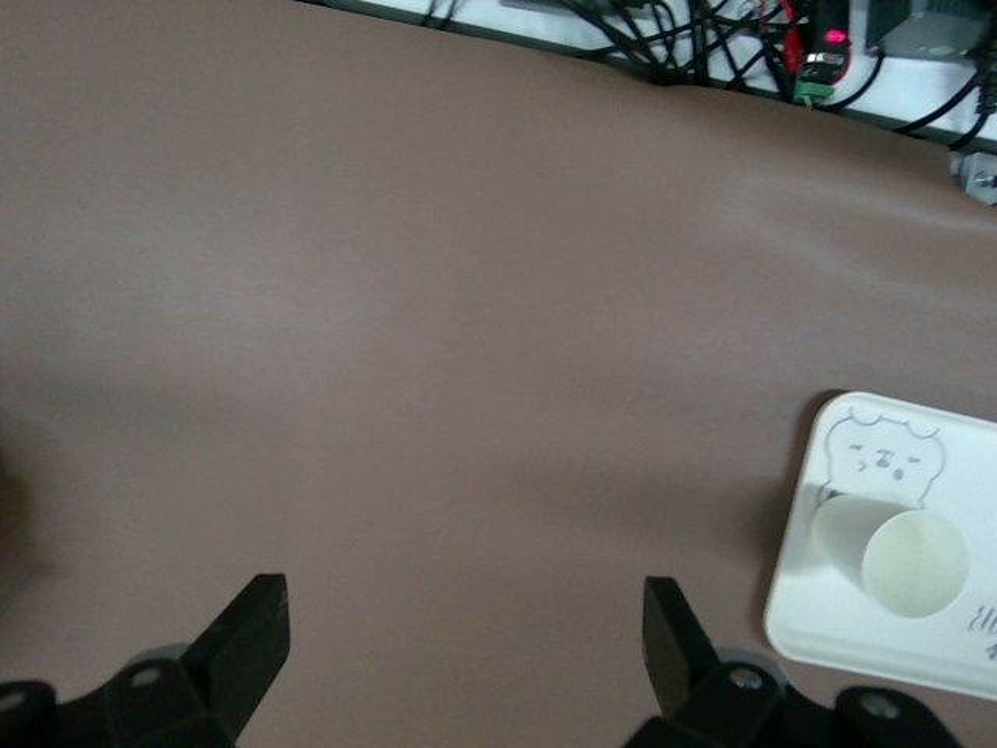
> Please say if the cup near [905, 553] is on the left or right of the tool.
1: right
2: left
1
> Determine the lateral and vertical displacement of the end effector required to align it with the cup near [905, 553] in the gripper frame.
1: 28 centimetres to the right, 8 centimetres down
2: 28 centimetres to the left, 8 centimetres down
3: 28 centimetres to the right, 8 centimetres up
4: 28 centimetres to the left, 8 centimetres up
1
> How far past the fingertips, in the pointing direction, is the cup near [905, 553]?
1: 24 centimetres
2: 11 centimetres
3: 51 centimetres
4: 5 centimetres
1
